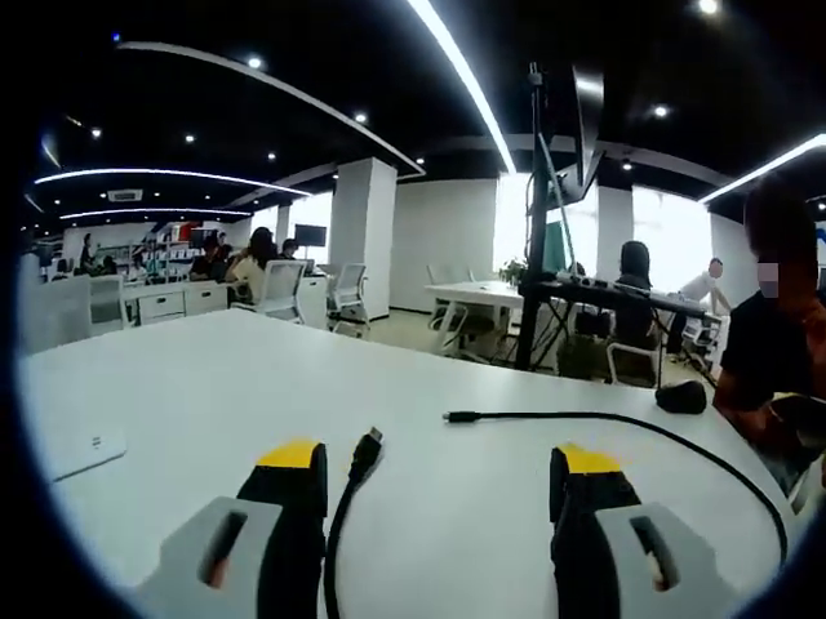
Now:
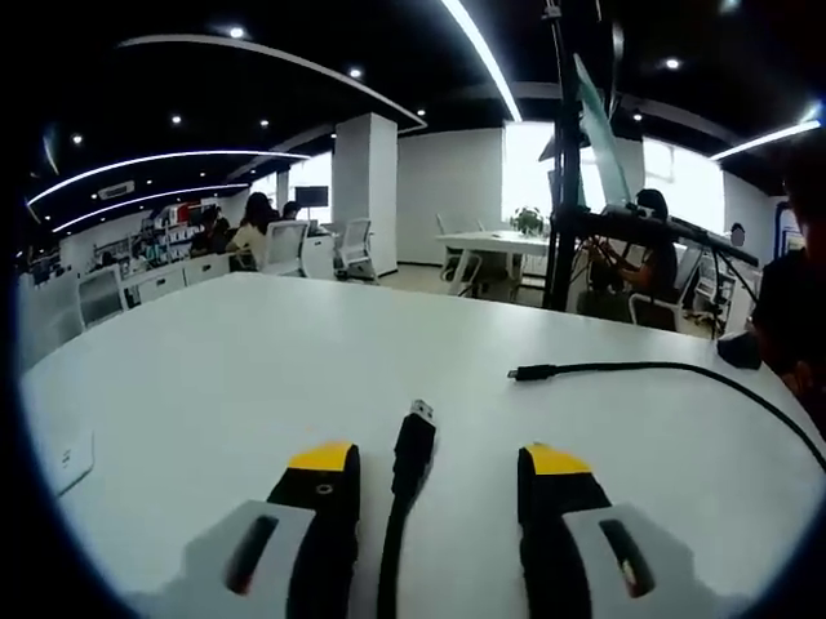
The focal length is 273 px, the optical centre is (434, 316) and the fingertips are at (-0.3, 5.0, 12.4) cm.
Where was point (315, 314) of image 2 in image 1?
[298, 355]
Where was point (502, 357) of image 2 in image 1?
[444, 404]
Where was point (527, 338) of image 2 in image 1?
[470, 390]
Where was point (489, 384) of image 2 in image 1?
[428, 422]
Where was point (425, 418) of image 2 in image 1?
[375, 439]
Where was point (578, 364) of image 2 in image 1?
[498, 412]
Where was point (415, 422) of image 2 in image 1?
[367, 440]
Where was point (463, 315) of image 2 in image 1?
[422, 369]
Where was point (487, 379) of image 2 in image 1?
[431, 419]
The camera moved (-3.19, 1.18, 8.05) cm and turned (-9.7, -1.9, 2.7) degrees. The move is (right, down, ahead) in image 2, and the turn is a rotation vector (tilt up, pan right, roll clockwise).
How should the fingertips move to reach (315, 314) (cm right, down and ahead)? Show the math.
In image 1: (298, 355)
Lens distortion: small
Corrected for the turn = (298, 355) rotated by (9.7, 1.9, -2.7) degrees = (311, 314)
Parallax in x = 311 − 315 = -4 px, too small to triangulate
Estimated depth ≈ 31.6 cm
Right of the camera ≈ -14.8 cm
Down from the camera ≈ -0.3 cm
From the fingertips = (right, down, depth) − fingertips = (-14.8, -0.3, 31.6) − (-0.3, 5.0, 12.4) = (-14.5, -5.3, 19.2) cm
Is that point where the fingertips would close? no
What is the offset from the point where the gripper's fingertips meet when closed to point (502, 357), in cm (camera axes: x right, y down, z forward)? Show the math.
In image 1: (444, 404)
Lens distortion: small
Corrected for the turn = (444, 404) rotated by (9.7, 1.9, -2.7) degrees = (455, 355)
Parallax in x = 455 − 502 = -47 px
Pixels from centre = 455 − 434 = 21 px
Depth = (focal length × move right − pixels from centre × move ahead) ÷ parallax = (273 × (-3.19) − 21 × 8.05) ÷ (-47) = (-870.87 − 169.05) ÷ (-47) = -1039.92 ÷ (-47) = 22.1 cm
Right of the camera ≈ 5.7 cm
Down from the camera ≈ 3.4 cm
From the fingertips = (right, down, depth) − fingertips = (5.7, 3.4, 22.1) − (-0.3, 5.0, 12.4) = (6.0, -1.6, 9.7) cm
Is that point where the fingertips would close? no
